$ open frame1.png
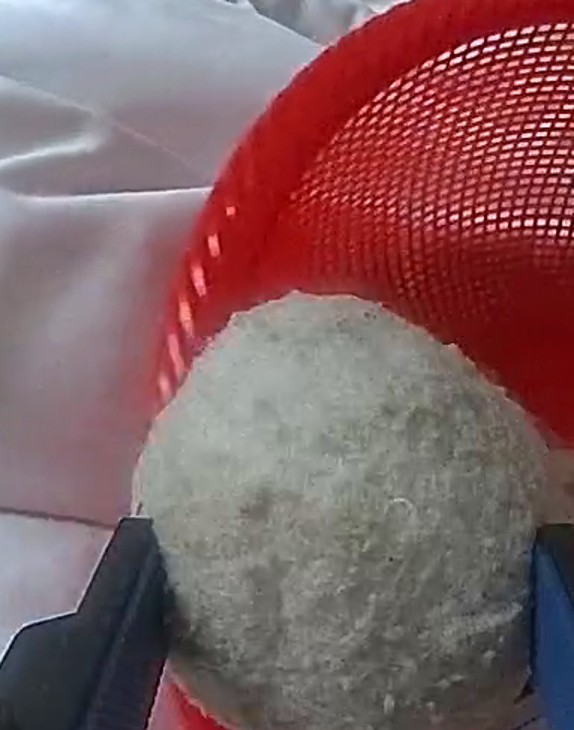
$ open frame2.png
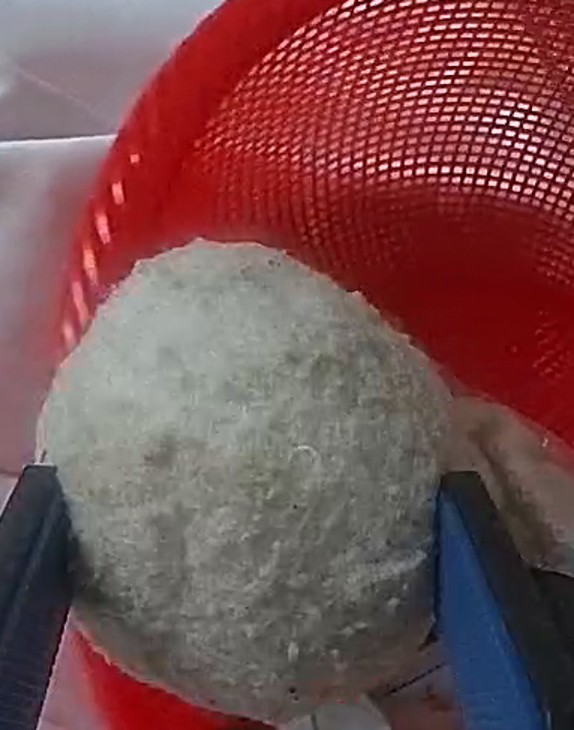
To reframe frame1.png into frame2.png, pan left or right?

right

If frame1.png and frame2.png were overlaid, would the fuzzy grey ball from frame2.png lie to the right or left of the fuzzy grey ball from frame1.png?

left

